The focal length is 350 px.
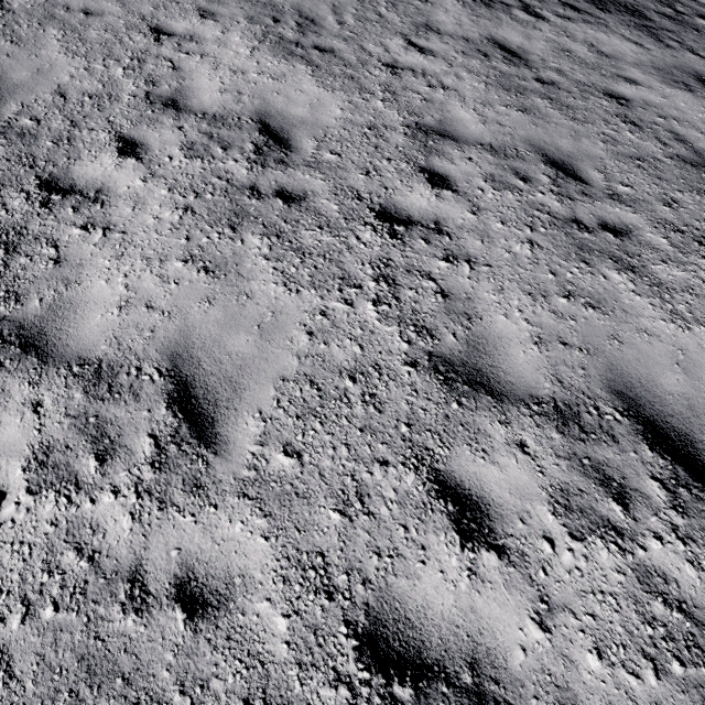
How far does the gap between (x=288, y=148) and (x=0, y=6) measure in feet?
20.1

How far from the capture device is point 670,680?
2.26 metres

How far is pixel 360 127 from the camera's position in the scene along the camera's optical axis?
5309 mm

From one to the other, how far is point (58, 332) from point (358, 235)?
3.21m

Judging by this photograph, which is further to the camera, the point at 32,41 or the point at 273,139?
the point at 32,41

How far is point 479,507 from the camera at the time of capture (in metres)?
2.73

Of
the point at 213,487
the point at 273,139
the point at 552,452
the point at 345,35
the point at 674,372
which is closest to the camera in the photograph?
the point at 213,487

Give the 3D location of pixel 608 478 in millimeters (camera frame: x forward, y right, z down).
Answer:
(2875, 2089, 1029)

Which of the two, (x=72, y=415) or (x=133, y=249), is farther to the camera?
(x=133, y=249)

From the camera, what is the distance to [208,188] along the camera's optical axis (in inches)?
174

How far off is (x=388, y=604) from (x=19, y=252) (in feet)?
16.3

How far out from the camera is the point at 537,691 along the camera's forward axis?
2213mm

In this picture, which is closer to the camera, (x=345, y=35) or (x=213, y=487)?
(x=213, y=487)

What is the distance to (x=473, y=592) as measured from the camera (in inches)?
96.8

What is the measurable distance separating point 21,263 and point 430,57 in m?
7.47

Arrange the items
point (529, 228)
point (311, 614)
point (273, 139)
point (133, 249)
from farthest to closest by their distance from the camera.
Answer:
point (273, 139) > point (529, 228) > point (133, 249) > point (311, 614)

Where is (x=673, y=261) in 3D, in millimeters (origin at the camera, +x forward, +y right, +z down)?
(4250, 3871, -1096)

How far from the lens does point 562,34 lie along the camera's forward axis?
26.5 ft

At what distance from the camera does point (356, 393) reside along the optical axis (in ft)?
10.4

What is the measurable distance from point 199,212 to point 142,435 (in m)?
2.69

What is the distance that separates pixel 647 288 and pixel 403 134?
3.83m

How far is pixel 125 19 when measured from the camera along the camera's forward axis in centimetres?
634

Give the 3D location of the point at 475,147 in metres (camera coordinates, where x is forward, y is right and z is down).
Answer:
(5.25, 1.83, -3.06)
